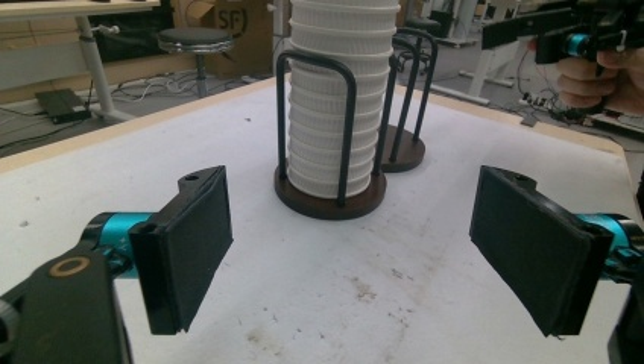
Depth-wise, of point (169,88) and point (312,47), the nearer is point (312,47).
Point (593,47) has a depth from the camera of 25.7 cm.
From point (593,47) to point (303,181) it is 25.4 cm.
Of the two, point (131,163) and point (319,143), the farther is point (131,163).
In camera coordinates, point (303,181) has a depth of 28.4 cm.
From where the picture was taken, point (567,59) is about 32.3 cm away.
